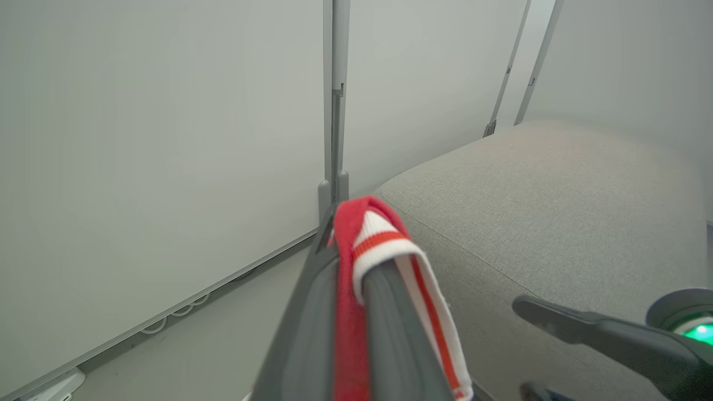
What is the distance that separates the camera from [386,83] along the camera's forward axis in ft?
2.58

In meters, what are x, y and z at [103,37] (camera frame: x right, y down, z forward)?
(-0.345, -0.213, 0.357)

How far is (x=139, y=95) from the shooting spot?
1.356ft

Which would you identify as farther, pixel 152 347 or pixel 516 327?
pixel 152 347

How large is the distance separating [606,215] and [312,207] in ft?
2.15

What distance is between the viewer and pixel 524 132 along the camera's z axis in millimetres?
830

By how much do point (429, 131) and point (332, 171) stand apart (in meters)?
0.48

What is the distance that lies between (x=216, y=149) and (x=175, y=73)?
148mm

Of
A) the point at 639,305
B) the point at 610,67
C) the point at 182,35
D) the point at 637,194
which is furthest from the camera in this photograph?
the point at 610,67

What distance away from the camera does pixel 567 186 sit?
0.54 meters

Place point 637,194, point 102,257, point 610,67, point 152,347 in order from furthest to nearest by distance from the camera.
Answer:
point 610,67, point 152,347, point 637,194, point 102,257

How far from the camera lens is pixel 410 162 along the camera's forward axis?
1070 millimetres

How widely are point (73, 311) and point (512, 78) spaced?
1704 mm

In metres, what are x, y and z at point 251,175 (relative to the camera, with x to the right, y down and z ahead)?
(-0.231, -0.036, 0.612)

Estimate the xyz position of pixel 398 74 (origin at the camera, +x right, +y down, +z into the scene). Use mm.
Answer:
(129, -345, 802)

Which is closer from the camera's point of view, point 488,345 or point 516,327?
point 516,327

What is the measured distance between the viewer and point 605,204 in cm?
48.8

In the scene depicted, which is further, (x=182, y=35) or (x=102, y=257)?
(x=102, y=257)

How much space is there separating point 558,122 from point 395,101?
2.120ft

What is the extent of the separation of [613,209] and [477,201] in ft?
0.80

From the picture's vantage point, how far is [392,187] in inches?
22.90

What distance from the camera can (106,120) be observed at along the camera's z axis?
0.40 metres

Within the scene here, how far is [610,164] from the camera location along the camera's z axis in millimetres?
644
